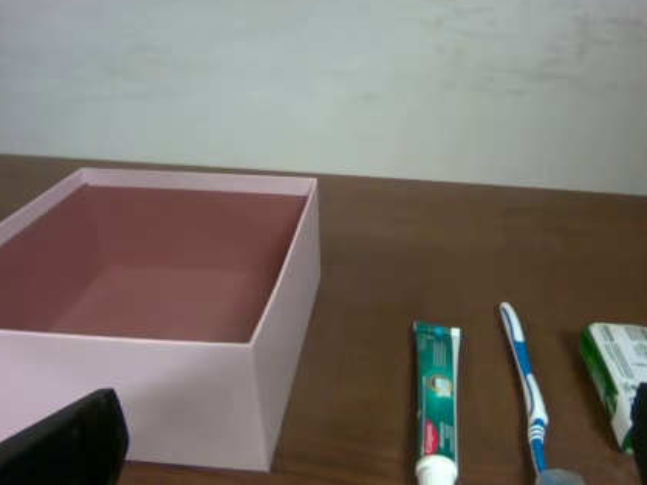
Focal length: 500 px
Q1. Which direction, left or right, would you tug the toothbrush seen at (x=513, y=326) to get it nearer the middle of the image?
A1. Left

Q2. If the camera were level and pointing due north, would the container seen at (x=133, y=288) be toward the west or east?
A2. West

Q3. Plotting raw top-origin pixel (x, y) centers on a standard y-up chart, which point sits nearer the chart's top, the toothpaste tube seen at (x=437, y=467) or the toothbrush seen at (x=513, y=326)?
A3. The toothpaste tube

